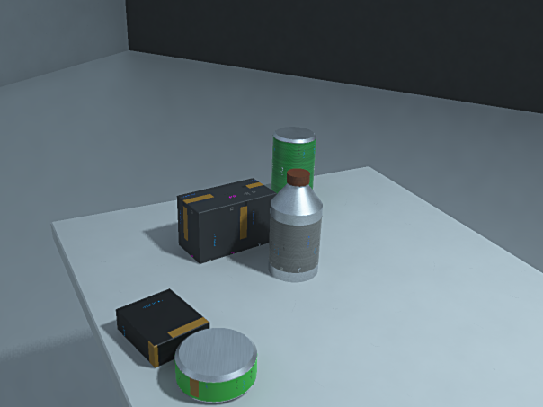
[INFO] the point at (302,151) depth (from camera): 40.2 inches
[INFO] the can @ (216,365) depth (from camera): 24.5 inches
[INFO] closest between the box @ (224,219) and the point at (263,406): the point at (263,406)
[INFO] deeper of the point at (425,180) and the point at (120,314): the point at (425,180)
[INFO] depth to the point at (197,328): 27.1 inches
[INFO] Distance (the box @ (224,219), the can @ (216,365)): 10.7 inches
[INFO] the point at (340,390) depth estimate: 25.3 inches
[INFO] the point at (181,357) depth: 24.9 inches
